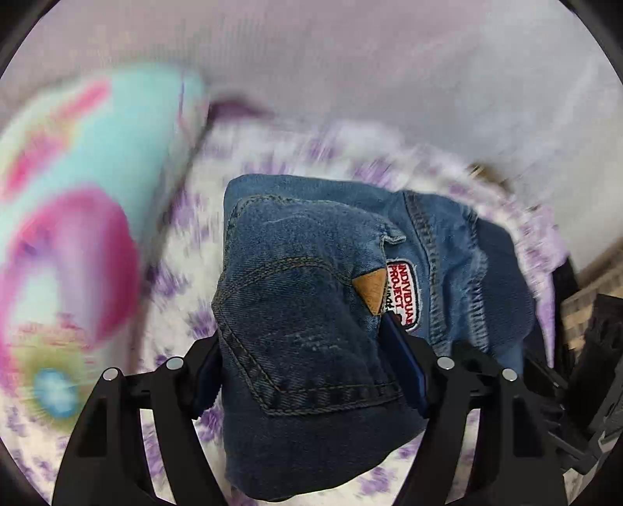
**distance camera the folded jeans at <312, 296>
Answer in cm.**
~10.2 centimetres.

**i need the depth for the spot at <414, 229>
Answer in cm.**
~13.7 centimetres.

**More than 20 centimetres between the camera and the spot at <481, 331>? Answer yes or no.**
No.

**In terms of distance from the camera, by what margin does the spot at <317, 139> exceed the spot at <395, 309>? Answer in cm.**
~19.5 centimetres.

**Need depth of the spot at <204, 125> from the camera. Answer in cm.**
~29.1 centimetres.

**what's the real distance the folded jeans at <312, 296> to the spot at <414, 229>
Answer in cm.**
~8.0 centimetres.

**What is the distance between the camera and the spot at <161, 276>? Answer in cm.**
~22.1 centimetres.

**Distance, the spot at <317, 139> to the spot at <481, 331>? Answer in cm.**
~30.4 centimetres.

